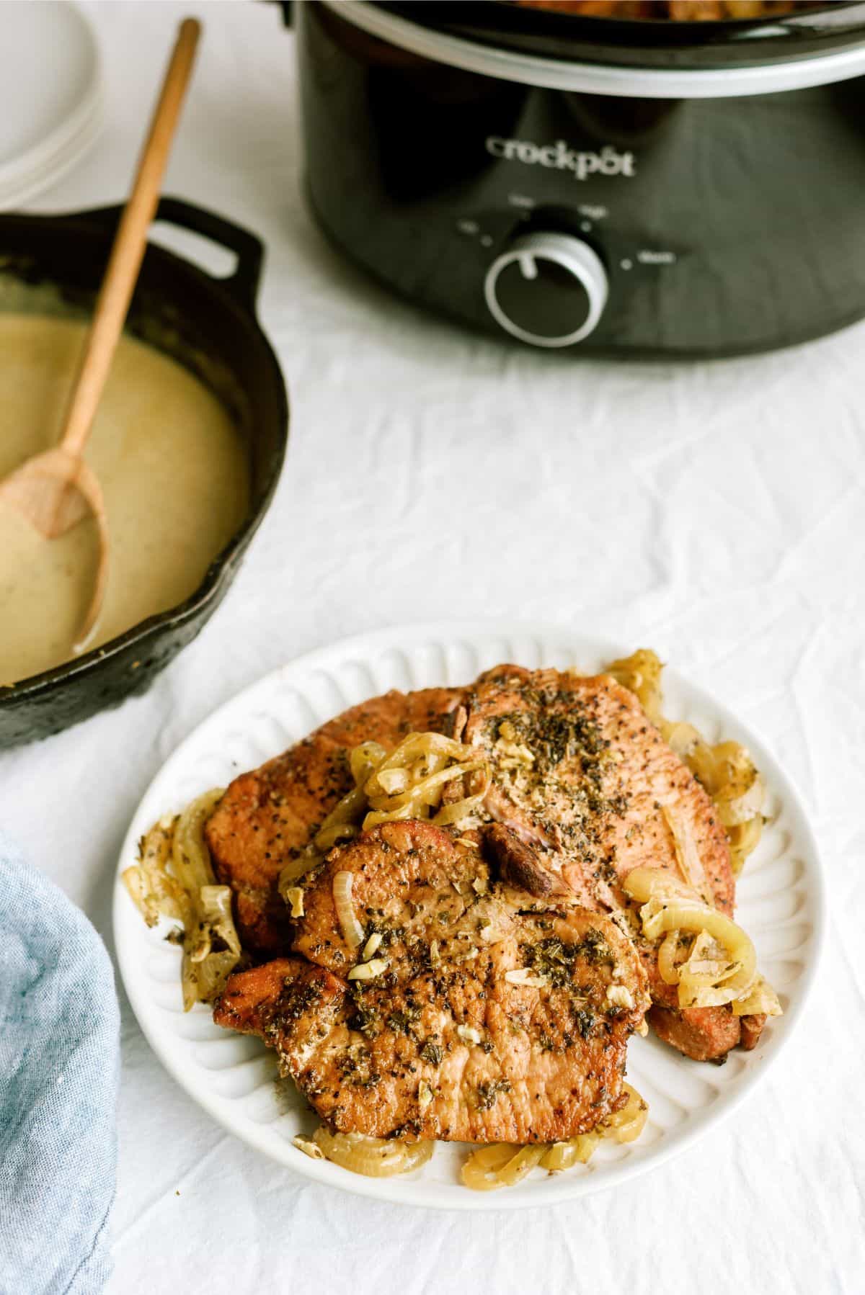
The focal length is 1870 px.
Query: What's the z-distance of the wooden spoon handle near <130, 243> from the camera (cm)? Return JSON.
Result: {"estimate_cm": 81.1}
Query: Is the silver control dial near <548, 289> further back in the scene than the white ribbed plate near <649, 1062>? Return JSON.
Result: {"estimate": true}
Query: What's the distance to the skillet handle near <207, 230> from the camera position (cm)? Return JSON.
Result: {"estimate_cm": 83.7}
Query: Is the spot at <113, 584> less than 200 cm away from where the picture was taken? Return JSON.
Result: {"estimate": true}
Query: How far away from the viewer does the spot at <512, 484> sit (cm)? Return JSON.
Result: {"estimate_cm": 88.0}
